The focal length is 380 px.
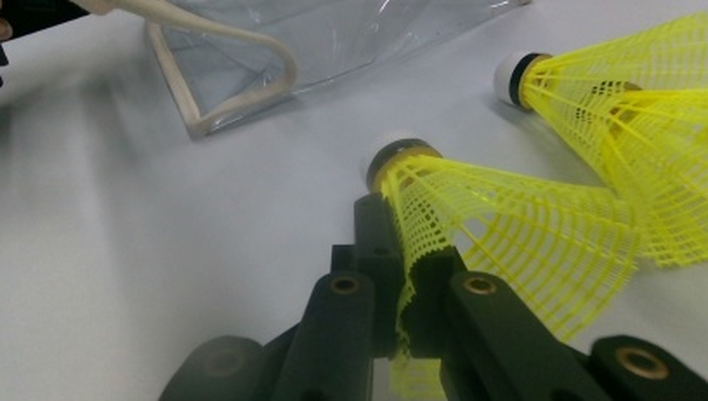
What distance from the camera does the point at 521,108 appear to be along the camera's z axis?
19.4 cm

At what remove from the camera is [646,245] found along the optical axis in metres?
0.132

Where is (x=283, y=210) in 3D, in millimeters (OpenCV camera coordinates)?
(-33, 5, 176)

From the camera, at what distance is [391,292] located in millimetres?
79

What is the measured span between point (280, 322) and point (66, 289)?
10.4 centimetres

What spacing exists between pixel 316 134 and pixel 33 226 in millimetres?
157

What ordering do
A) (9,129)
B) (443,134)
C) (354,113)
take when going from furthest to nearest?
(9,129), (354,113), (443,134)

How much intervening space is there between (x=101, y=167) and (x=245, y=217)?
0.108 metres

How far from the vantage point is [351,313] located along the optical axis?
6.3cm

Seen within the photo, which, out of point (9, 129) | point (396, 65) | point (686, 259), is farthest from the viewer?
point (9, 129)

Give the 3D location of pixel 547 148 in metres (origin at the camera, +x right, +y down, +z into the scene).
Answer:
(0.090, -0.024, 0.175)

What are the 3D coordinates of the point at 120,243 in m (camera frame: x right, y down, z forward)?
(-0.112, 0.021, 0.179)

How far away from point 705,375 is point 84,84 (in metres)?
0.380

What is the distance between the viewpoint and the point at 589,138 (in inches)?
5.64

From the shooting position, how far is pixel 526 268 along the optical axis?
118mm

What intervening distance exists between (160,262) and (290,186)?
0.223ft

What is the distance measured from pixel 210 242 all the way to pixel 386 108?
116 millimetres

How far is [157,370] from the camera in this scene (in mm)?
138

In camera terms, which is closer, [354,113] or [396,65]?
[354,113]

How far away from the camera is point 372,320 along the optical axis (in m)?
0.062

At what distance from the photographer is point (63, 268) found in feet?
0.576

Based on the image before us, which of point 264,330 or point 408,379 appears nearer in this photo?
point 408,379

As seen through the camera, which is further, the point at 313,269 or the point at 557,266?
the point at 313,269
